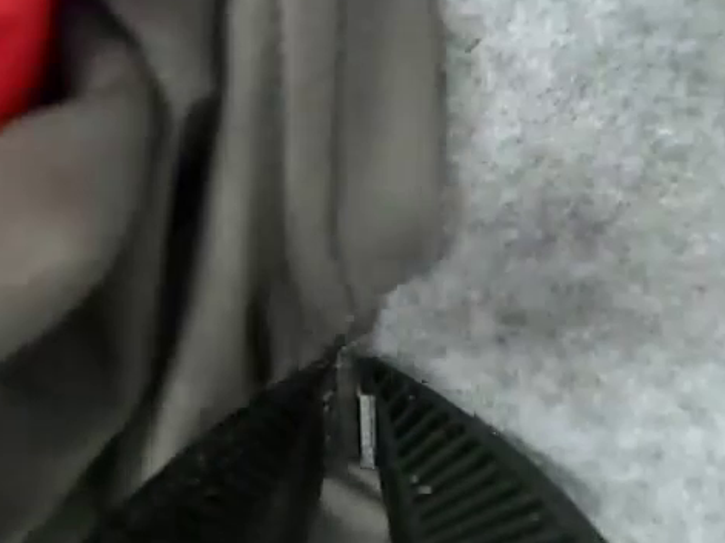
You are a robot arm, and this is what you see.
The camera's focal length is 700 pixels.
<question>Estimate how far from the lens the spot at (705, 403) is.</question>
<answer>13.4 cm</answer>
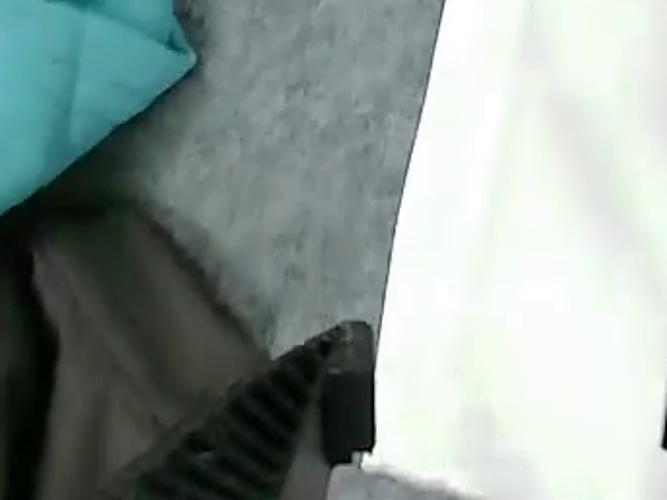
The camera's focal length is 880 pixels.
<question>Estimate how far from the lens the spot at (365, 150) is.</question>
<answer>20.7 cm</answer>
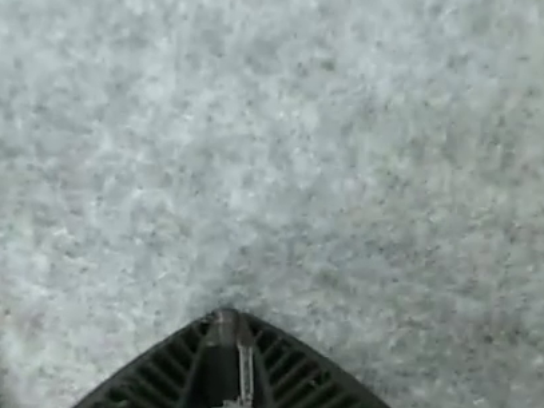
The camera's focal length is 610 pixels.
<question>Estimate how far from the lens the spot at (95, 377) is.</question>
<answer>11.8 cm</answer>
